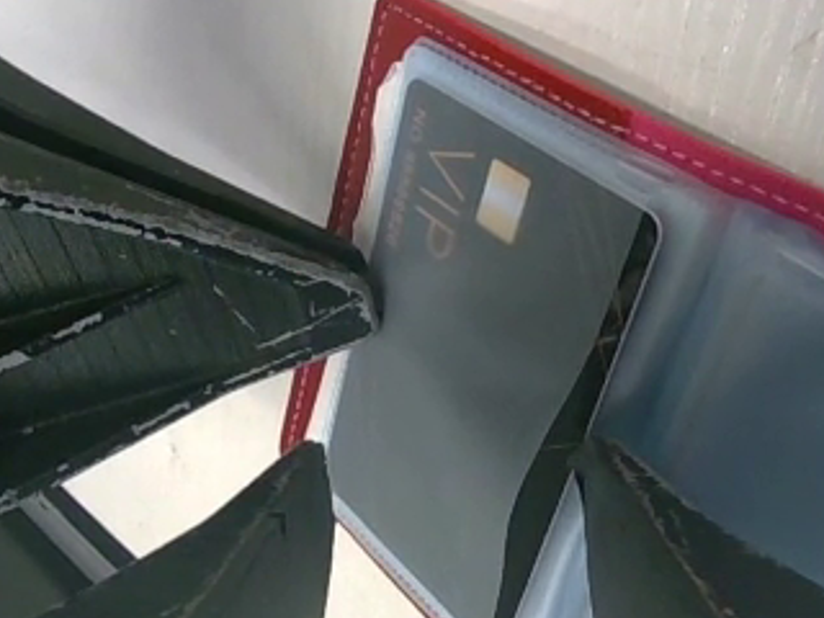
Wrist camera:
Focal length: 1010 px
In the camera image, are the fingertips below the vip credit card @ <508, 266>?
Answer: Yes.
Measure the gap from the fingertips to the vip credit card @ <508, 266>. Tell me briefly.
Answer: It's 3.1cm.
